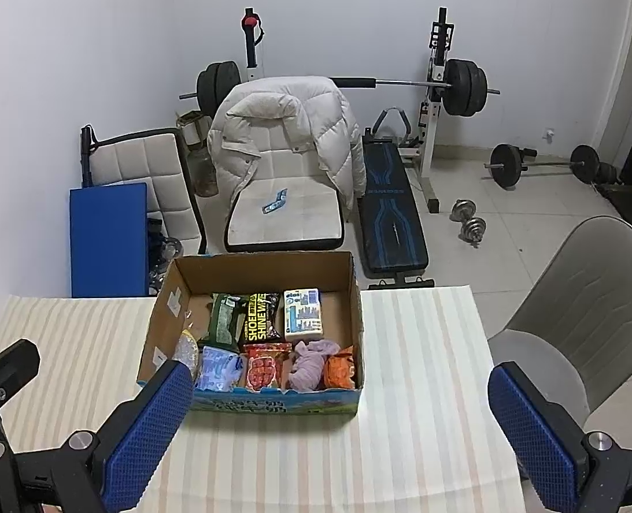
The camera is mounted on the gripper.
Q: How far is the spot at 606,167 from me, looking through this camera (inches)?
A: 76.4 inches.
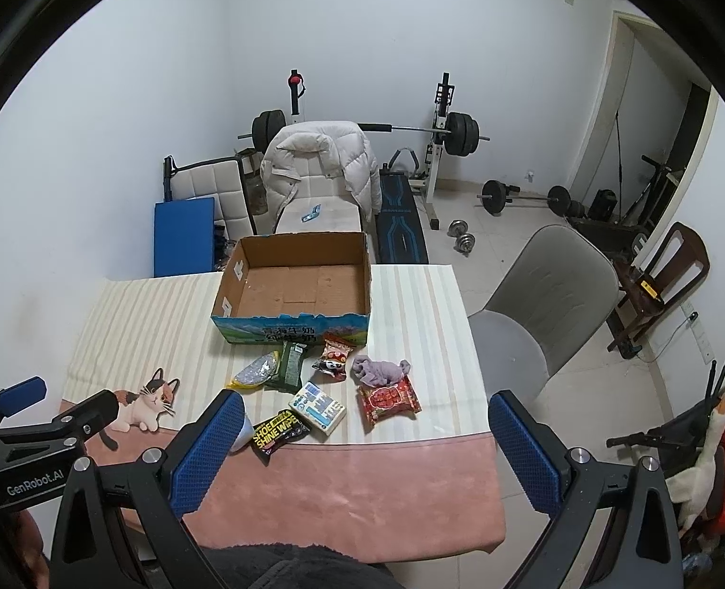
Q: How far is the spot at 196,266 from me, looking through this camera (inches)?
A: 42.0 inches.
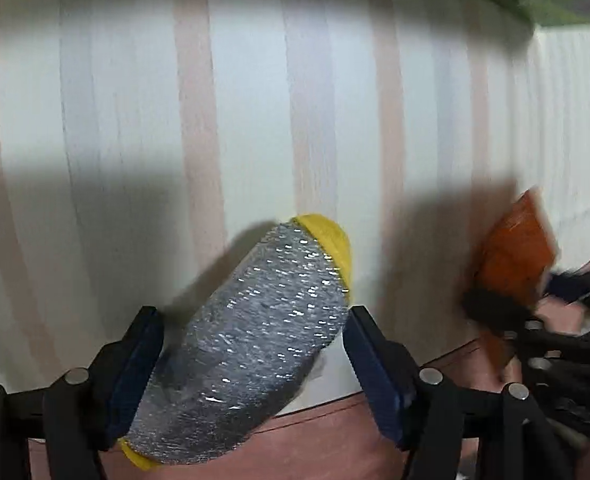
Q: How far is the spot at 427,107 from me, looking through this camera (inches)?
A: 4.6 inches.
